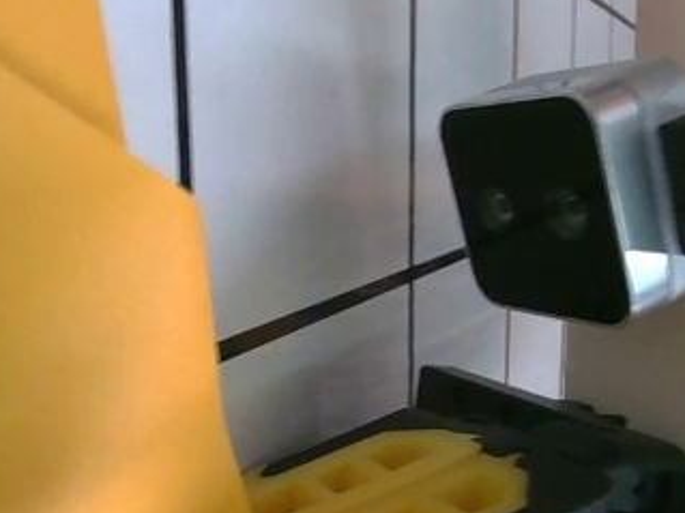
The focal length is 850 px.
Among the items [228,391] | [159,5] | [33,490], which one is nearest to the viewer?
[33,490]

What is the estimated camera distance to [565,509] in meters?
0.127

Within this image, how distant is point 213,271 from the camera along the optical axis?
0.144 metres

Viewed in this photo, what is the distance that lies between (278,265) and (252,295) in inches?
0.43

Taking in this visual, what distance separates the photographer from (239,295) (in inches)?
5.97

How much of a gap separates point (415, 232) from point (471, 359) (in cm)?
7.0

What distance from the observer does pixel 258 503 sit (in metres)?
0.143

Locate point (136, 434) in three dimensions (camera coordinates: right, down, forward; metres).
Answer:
(-0.027, 0.024, 0.109)

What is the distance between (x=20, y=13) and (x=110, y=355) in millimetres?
43

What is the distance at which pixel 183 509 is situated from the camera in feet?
0.385

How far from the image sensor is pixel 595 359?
0.582 feet

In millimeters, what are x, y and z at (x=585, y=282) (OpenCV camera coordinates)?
(42, 5, 152)

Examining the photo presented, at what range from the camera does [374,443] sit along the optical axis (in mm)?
158

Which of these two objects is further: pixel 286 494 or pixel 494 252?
pixel 494 252

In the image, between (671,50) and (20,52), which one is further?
(671,50)

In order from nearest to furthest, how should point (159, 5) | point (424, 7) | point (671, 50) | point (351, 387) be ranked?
point (159, 5) → point (351, 387) → point (424, 7) → point (671, 50)

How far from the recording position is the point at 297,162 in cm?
16.8

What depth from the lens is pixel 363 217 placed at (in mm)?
199

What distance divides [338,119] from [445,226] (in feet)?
0.254

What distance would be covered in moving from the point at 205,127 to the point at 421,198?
10.3 centimetres

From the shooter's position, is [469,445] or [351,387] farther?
[351,387]

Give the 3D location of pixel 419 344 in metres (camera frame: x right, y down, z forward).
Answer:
(0.021, 0.025, 0.238)

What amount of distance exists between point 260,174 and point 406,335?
87mm
